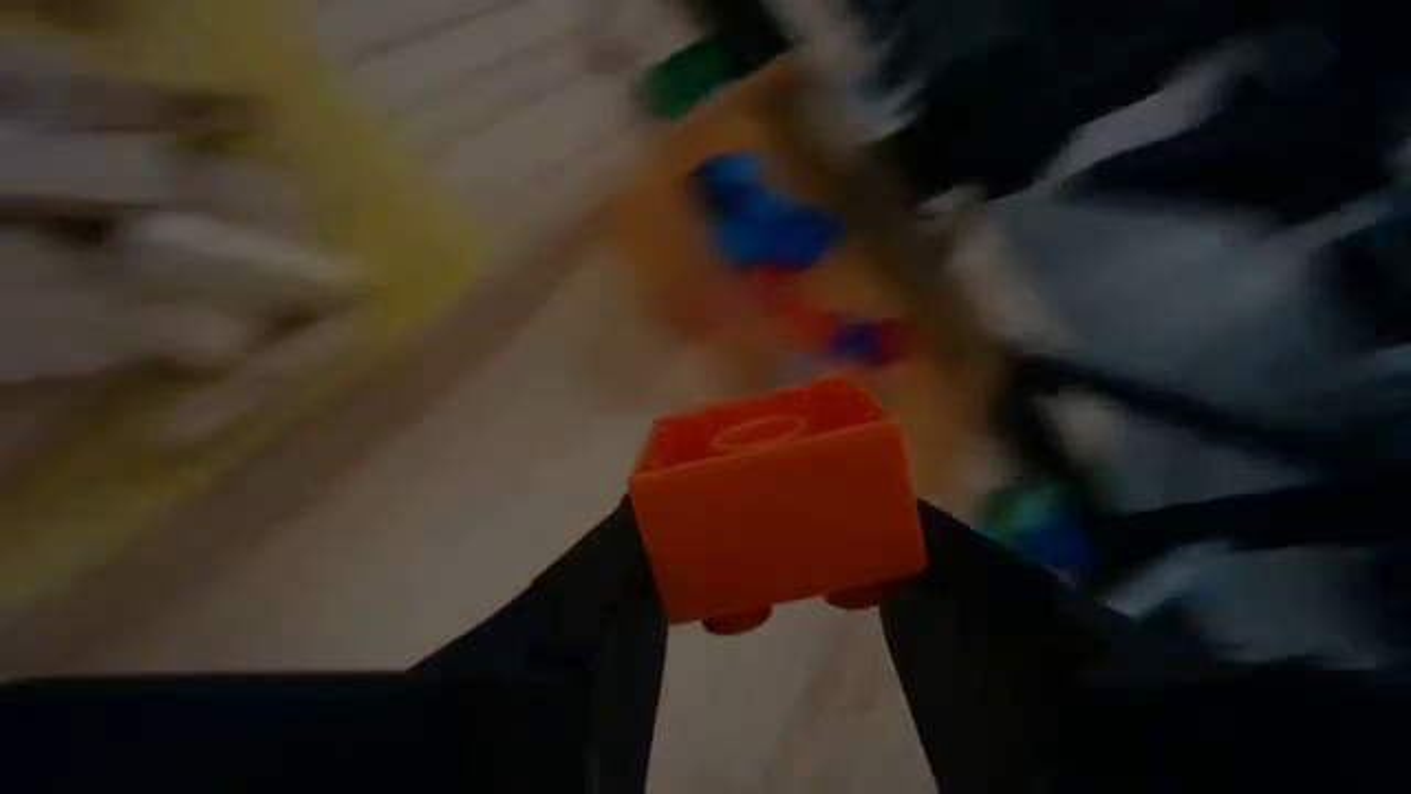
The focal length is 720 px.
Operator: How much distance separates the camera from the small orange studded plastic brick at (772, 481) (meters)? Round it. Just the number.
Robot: 0.08
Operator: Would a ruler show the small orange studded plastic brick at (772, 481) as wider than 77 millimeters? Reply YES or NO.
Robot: NO
